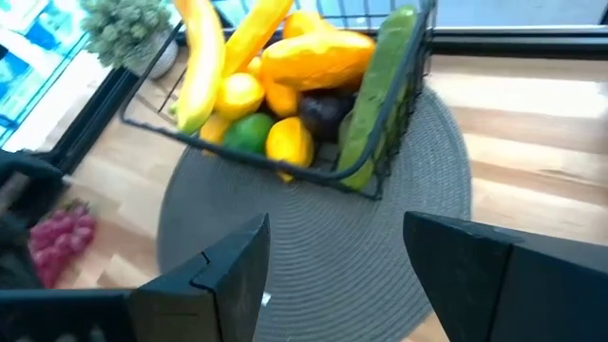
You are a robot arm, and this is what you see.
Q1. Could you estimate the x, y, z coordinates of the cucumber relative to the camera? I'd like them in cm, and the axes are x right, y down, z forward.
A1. 7.1, -11.7, 25.6

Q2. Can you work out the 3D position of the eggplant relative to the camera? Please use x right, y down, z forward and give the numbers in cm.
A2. 1.6, -6.8, 30.9

